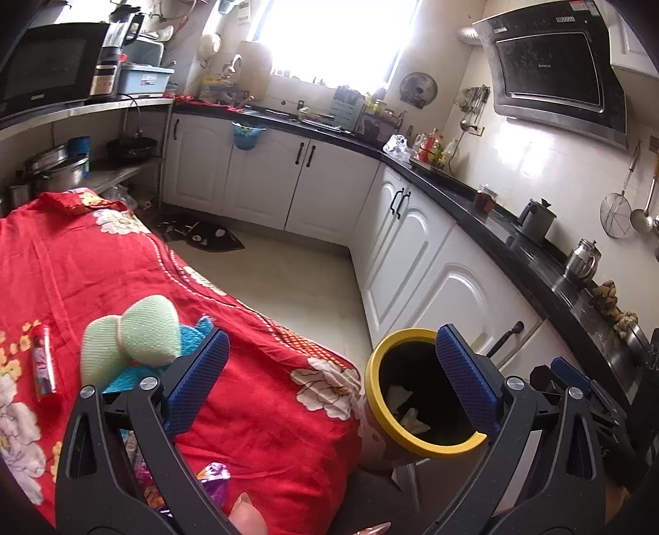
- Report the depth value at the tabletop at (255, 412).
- About 8.2 inches.
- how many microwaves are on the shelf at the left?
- just one
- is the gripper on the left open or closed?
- open
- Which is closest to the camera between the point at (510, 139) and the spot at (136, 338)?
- The spot at (136, 338).
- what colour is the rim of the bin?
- the bin's rim is yellow.
